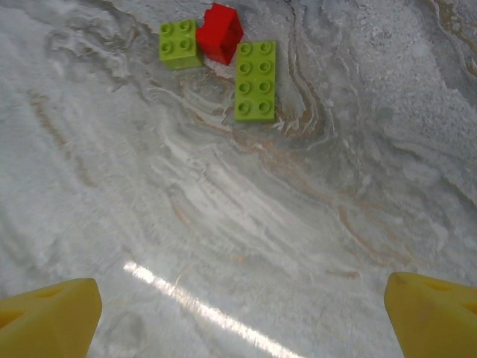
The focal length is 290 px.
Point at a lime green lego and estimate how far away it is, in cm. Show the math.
Pixel: (256, 56)
Edges: (254, 120), (256, 42)
Size in the image = sqrt((256 - 254)^2 + (120 - 42)^2) = 78 px
Actual size ≈ 6.4 cm
Depth = focal length * actual size / size in the image = 290 * 6.4 / 78 = 23.8 cm
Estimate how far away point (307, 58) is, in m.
0.23
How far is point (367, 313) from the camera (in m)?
0.21
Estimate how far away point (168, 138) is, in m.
0.25
